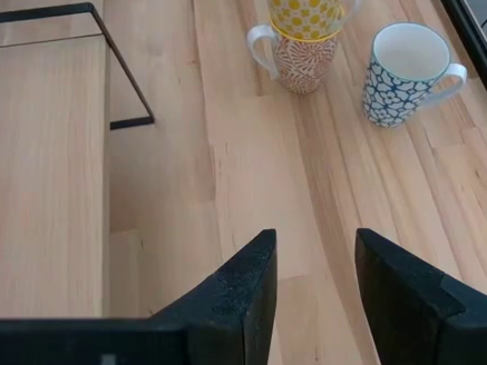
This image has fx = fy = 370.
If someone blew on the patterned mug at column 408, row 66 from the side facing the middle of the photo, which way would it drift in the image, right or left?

right

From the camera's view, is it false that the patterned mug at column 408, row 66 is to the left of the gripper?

yes

